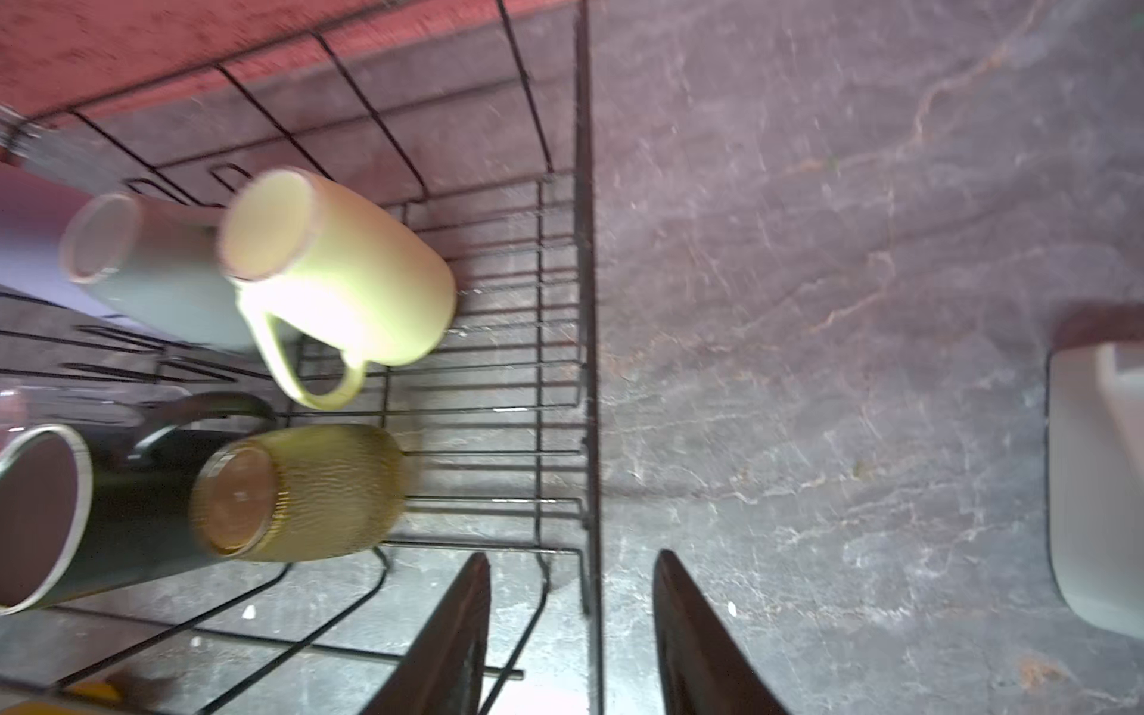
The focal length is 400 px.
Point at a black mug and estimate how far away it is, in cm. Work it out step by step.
Position in the image: (97, 485)
Edges: (120, 427), (150, 579)
Apparent size = √((150 − 120)² + (579 − 427)²) = 155 px
Actual size ≈ 7.8 cm
Distance = focal length × actual size ÷ apparent size = 400 × 7.8 ÷ 155 = 20.1 cm
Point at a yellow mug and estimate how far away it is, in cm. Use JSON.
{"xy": [328, 266], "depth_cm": 18.7}
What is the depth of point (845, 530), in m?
0.213
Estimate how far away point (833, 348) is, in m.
0.235
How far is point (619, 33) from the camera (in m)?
0.329
